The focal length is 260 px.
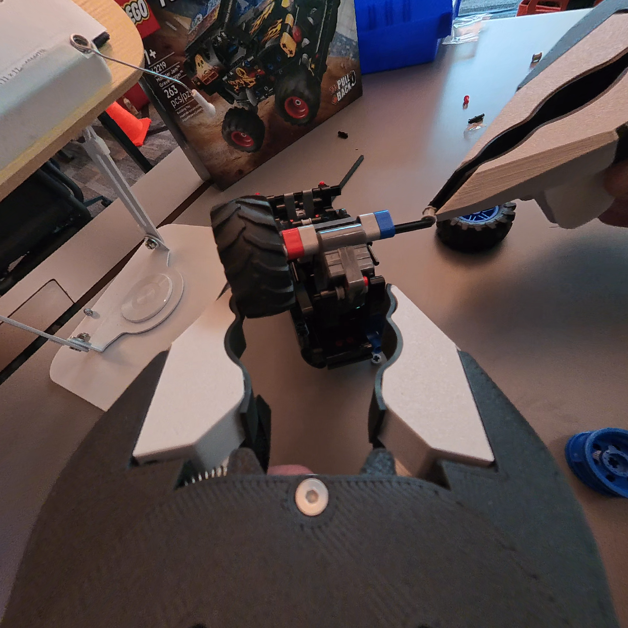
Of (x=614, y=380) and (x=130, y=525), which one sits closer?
(x=130, y=525)

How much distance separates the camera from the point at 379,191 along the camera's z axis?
0.29 m

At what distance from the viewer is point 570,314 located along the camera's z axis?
0.18 meters

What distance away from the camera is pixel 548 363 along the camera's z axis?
0.17 m

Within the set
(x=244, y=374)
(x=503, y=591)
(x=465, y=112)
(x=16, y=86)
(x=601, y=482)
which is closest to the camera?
(x=503, y=591)

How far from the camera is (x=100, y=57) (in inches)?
6.98

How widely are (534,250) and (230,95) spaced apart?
1.162ft

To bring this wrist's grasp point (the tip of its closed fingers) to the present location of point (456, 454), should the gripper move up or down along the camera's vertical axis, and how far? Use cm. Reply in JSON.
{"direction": "down", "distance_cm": 4.7}

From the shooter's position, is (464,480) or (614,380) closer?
(464,480)

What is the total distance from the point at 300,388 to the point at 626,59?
0.23 metres

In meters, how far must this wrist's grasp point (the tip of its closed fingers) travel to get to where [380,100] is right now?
0.38

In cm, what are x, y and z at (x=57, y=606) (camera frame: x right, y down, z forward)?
(-3.9, 4.4, 4.0)

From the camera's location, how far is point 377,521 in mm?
46

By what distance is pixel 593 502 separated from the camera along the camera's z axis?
0.442ft

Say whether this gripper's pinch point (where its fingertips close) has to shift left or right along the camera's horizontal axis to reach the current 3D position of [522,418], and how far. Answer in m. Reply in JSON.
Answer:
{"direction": "right", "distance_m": 0.053}

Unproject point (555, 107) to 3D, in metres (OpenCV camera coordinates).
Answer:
(0.111, -0.095, 0.121)

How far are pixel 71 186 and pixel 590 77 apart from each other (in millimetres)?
1580

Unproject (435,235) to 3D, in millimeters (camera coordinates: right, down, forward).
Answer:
(111, -72, 241)

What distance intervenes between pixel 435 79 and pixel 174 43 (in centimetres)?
32.8

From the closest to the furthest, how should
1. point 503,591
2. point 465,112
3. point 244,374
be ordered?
point 503,591 < point 244,374 < point 465,112

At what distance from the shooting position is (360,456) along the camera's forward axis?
172mm

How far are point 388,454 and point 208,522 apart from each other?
0.04 m

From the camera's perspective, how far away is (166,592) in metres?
0.04

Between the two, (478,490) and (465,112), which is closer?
(478,490)

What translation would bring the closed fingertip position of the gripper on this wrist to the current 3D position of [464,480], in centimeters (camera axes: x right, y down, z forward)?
(3.1, 5.0, -9.7)

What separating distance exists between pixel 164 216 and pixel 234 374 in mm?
396

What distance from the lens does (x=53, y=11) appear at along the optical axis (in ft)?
0.57
